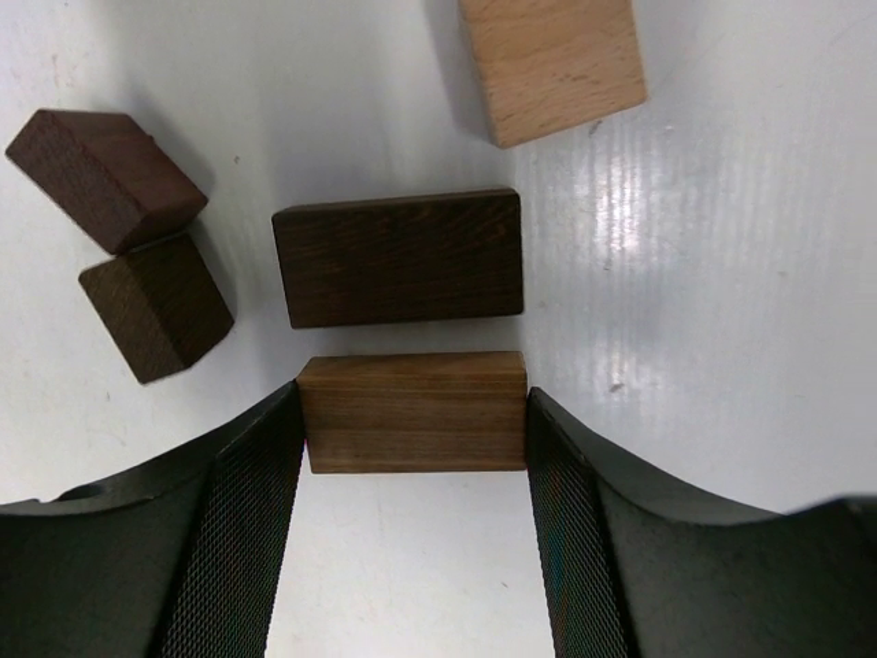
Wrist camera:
Trimming the image upward from its lower edge, which of the dark brown block seen at (425, 257) or the wide mid-brown wood block seen at (403, 411) is the first to be trimmed off? the wide mid-brown wood block
Starting a slow downward pan at the top of the picture, which would a viewer see before the other: the wide mid-brown wood block seen at (403, 411) or the dark brown block seen at (425, 257)? the dark brown block
